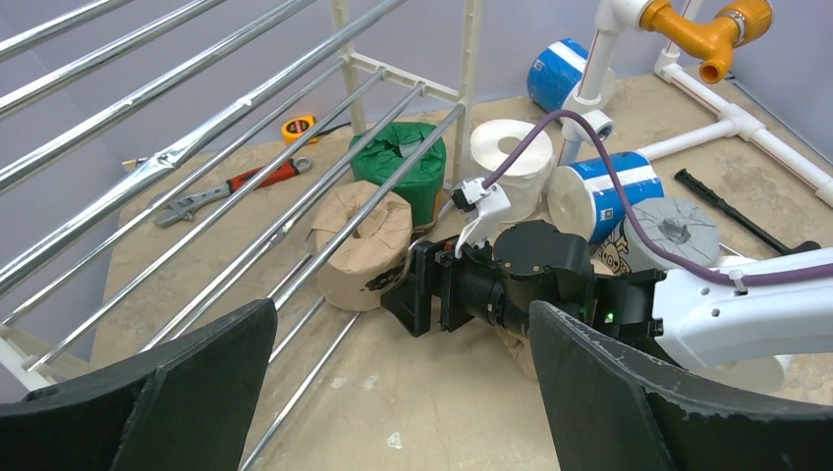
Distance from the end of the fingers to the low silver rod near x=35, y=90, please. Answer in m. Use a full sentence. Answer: The low silver rod near x=35, y=90 lies roughly 0.249 m from the fingertips.
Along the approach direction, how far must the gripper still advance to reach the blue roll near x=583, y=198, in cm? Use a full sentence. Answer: In the gripper's forward direction, the gap from the tips to the blue roll near x=583, y=198 measures 30.4 cm.
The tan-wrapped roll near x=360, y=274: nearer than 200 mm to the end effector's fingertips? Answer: Nope
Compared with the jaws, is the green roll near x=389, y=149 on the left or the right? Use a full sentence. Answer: The lateral correction needed for the green roll near x=389, y=149 is to the left.
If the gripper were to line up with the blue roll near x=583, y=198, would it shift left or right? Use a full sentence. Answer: With the gripper as reference, the blue roll near x=583, y=198 sits to the right.
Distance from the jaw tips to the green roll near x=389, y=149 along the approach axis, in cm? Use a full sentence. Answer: Moving straight along its axis, the tool tip reaches the level of the green roll near x=389, y=149 after 33.0 cm.
